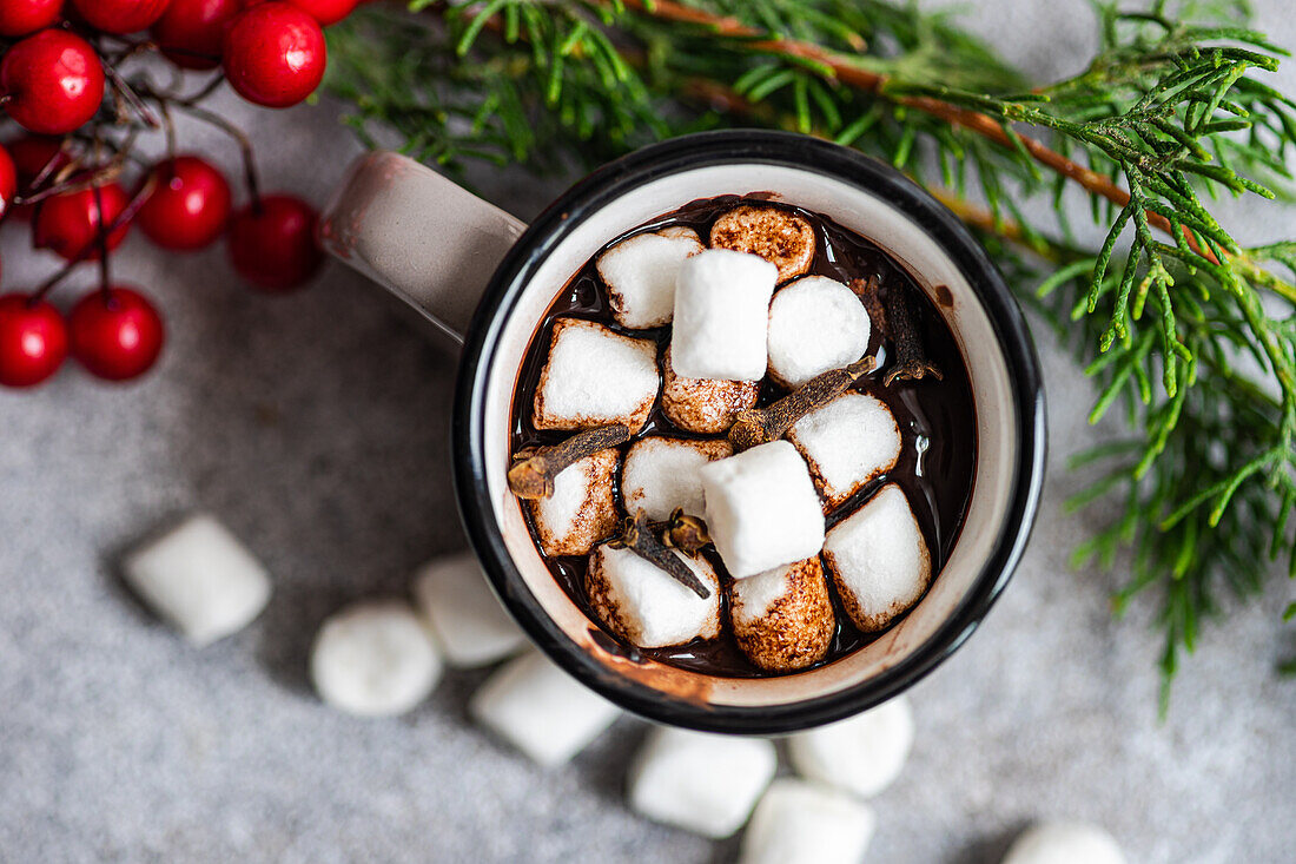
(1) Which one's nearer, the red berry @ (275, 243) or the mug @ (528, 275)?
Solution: The mug
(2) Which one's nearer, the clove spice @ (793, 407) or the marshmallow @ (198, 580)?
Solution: The clove spice
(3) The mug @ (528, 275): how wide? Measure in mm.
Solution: 71 mm
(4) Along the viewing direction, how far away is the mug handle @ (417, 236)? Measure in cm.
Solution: 16.1 cm
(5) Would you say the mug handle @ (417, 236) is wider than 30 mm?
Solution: No
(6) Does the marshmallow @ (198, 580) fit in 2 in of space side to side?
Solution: Yes
